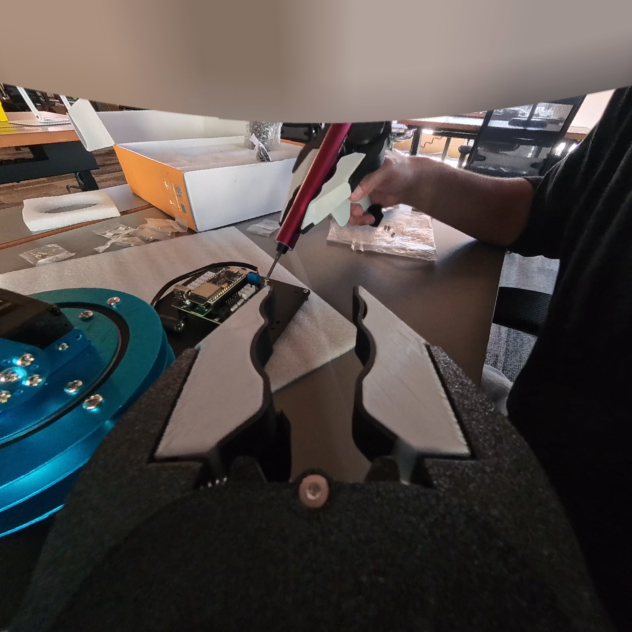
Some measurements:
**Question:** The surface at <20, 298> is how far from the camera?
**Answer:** 0.119 m

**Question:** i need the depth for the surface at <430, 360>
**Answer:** 0.087 m

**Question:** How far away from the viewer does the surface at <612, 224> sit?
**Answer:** 0.199 m

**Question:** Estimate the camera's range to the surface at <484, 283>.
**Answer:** 0.351 m

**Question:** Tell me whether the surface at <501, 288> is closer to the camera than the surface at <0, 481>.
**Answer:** no

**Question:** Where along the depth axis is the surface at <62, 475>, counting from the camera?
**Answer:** 0.102 m

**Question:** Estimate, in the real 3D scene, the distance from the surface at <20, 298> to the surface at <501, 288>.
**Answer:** 0.486 m

